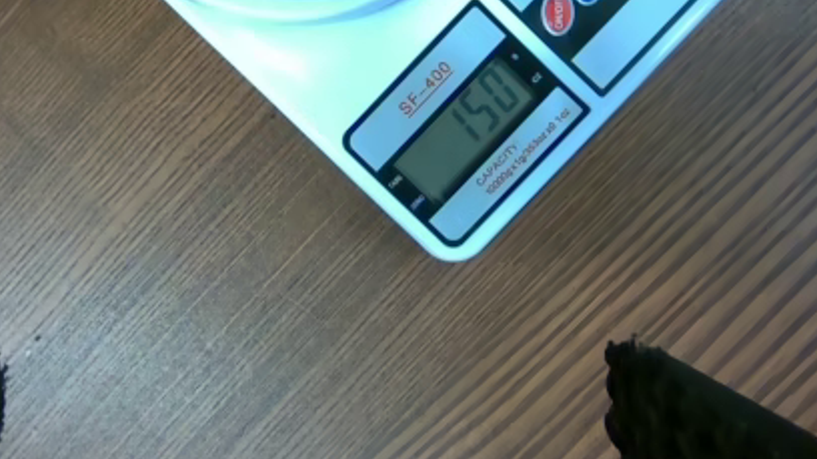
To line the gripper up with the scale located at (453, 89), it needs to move 2 in to the right.
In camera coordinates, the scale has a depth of 9 in.
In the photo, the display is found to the right of the gripper.
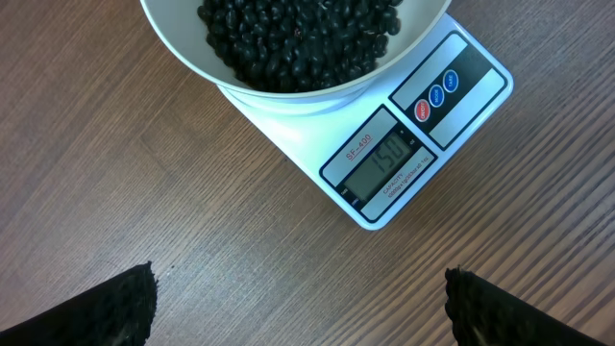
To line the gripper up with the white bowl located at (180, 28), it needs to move 3 in to the left.
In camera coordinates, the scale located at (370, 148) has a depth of 9 in.
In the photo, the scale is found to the right of the gripper.
